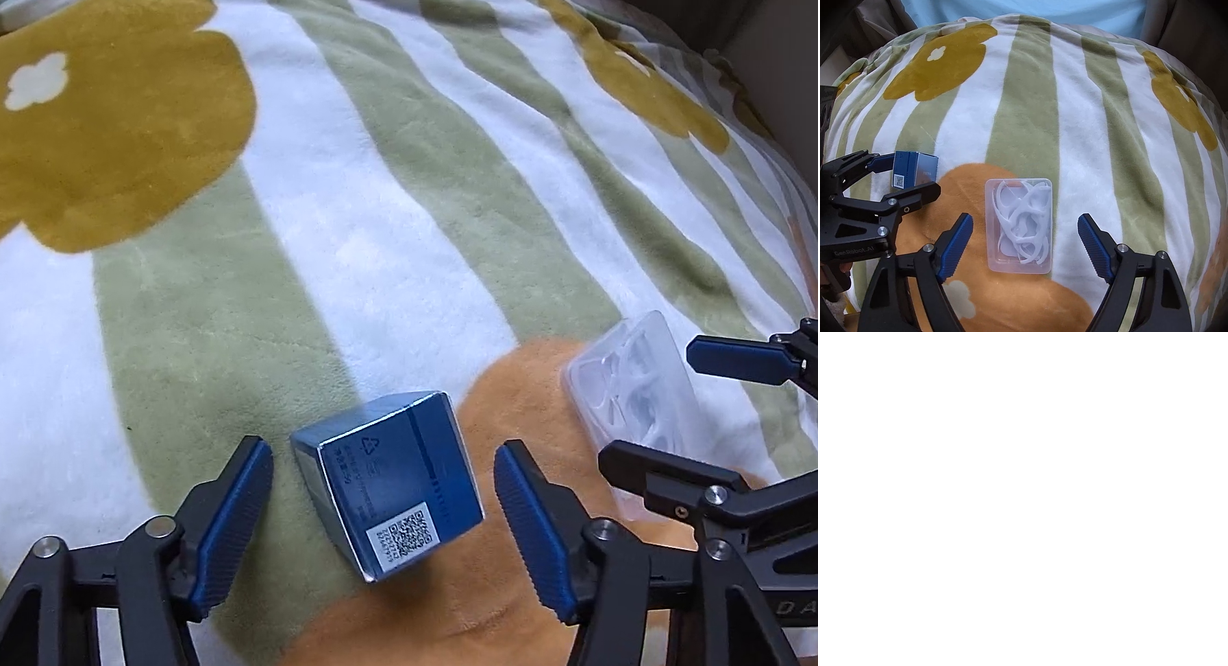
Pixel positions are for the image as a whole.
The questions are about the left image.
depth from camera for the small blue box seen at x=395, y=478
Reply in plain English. The small blue box seen at x=395, y=478 sits 93 millimeters from the camera.
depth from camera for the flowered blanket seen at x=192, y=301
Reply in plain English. The flowered blanket seen at x=192, y=301 sits 128 millimeters from the camera.
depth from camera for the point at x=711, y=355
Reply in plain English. The point at x=711, y=355 sits 163 millimeters from the camera.
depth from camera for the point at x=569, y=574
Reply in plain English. The point at x=569, y=574 sits 66 millimeters from the camera.
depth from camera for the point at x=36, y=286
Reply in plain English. The point at x=36, y=286 sits 111 millimeters from the camera.
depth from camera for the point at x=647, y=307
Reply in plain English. The point at x=647, y=307 sits 207 millimeters from the camera.
